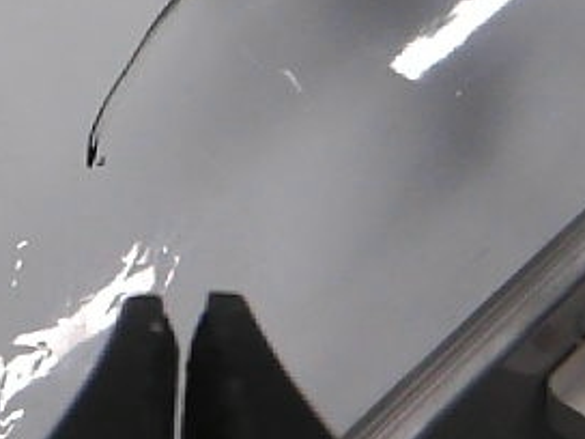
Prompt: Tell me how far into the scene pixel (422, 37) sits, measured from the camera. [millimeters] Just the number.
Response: 439

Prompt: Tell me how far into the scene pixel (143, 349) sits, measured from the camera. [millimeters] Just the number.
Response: 98

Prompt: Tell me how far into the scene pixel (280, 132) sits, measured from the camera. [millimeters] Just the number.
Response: 397

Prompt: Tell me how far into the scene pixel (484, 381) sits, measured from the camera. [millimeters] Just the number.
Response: 413

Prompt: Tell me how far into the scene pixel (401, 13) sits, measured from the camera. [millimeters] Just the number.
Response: 436

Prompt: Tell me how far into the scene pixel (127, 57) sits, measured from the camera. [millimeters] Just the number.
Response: 372

